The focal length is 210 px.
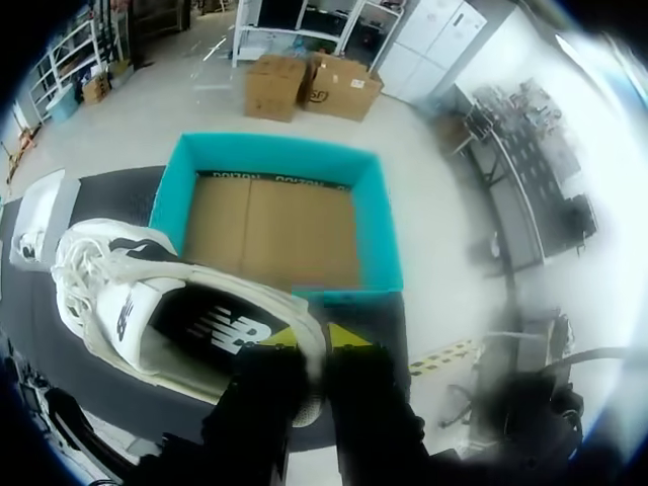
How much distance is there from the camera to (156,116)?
1332 millimetres

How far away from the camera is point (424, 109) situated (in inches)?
90.52

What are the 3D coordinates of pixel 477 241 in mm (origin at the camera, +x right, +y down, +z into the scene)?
(1654, -43, 1758)

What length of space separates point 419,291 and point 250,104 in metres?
1.955

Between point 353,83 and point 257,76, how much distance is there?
0.809 m

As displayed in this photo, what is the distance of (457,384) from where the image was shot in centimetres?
123.8

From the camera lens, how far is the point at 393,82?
1.999m

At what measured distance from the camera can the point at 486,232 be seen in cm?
184.6

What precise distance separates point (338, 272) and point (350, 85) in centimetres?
174.6

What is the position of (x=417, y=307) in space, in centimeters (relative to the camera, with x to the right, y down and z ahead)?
(71.8, 44.2, 136.8)

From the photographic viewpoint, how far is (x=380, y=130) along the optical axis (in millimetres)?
1871

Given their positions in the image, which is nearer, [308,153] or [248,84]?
[308,153]

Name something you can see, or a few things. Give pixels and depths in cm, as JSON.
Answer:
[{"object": "teal box", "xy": [380, 224], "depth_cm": 40.4}]

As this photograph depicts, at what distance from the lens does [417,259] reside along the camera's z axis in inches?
58.58

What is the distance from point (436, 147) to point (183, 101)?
2.849 metres

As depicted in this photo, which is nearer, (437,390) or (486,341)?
(437,390)

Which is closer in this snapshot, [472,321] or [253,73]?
[253,73]

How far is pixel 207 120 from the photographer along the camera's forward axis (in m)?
1.435
